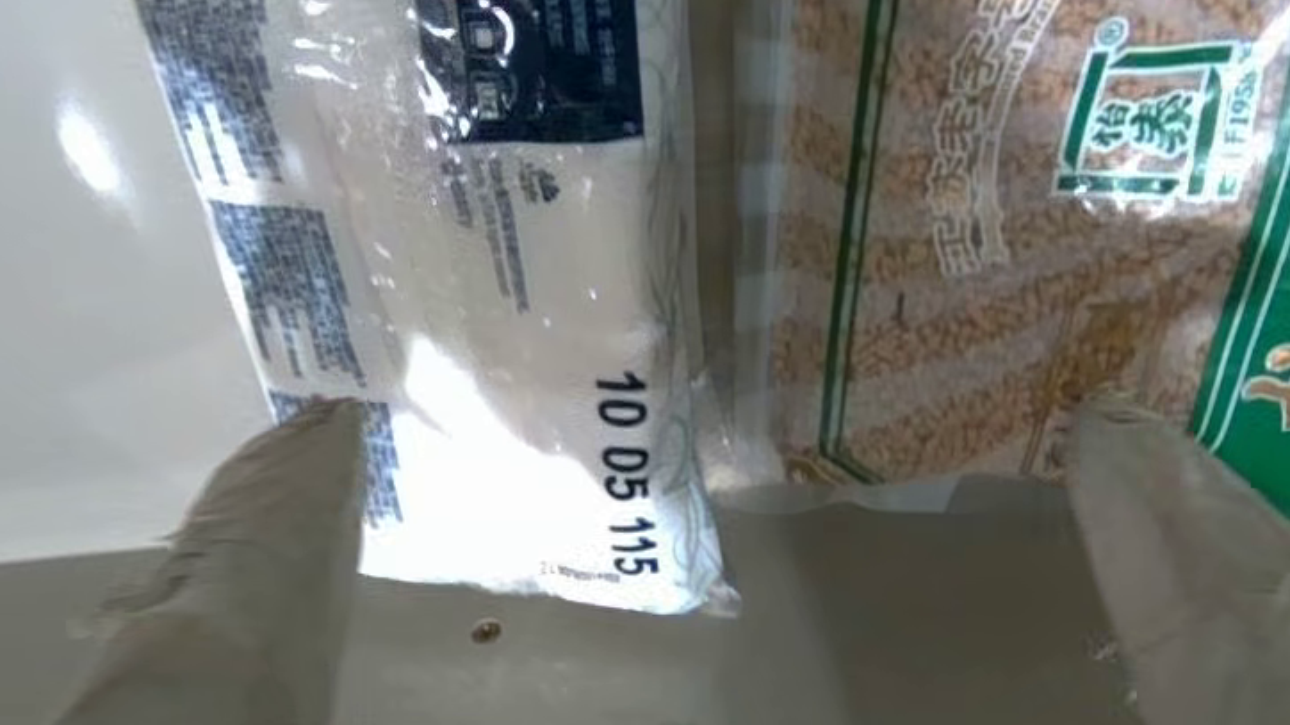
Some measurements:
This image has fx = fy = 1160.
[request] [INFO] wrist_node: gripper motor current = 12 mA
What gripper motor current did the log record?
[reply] 12 mA
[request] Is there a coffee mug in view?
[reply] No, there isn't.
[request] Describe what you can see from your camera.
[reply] Two plastic packages lie side by side: a pale, shiny one with dark blocks of text, and one with brown grain-like contents and green trim. They rest near the edge of a white surface with a grayish-brown area in front. Two grayish gripper fingers reach in from the lower left and lower right.
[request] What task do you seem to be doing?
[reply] Probably reaching to pick up a packaged item
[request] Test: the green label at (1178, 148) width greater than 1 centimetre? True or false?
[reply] true
